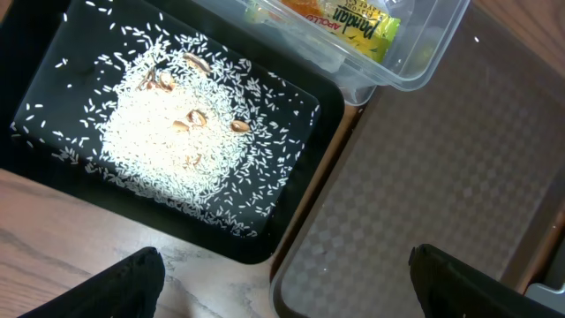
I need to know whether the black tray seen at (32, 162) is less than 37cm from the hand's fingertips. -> Yes.
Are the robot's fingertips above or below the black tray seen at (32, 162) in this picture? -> Below.
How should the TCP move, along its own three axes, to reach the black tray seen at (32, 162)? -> 22.4cm to the left, 4.2cm down and 15.4cm forward.
